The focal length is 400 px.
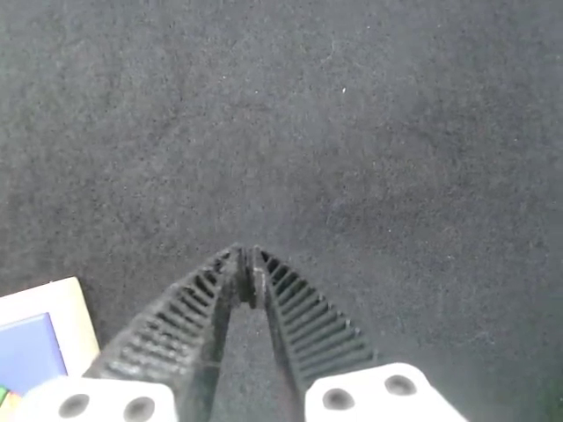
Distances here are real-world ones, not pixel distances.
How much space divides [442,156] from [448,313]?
0.061 meters

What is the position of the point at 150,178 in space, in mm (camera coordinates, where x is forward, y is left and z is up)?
(161, 51, 10)

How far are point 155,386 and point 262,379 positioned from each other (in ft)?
0.303

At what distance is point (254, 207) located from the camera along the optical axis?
0.159 metres

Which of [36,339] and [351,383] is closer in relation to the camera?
[351,383]

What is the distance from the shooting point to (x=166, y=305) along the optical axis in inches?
3.88

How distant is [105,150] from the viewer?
16.2cm

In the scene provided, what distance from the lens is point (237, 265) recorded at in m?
0.119

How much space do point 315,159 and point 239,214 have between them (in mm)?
37

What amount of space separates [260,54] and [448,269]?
11.2cm

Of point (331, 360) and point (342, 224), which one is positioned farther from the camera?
point (342, 224)

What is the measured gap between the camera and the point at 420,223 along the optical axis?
0.511 feet

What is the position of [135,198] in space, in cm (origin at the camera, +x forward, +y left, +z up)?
(16.2, 5.7, 0.3)

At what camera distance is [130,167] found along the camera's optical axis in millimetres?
162

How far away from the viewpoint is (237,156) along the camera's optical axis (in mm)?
159

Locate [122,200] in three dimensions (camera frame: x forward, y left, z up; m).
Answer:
(0.162, 0.062, 0.002)

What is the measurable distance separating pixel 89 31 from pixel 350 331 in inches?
6.04

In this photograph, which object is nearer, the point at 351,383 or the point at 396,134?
the point at 351,383

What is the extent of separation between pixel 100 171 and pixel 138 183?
0.053 feet

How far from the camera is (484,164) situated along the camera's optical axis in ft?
0.506

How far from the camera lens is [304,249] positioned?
0.518 ft
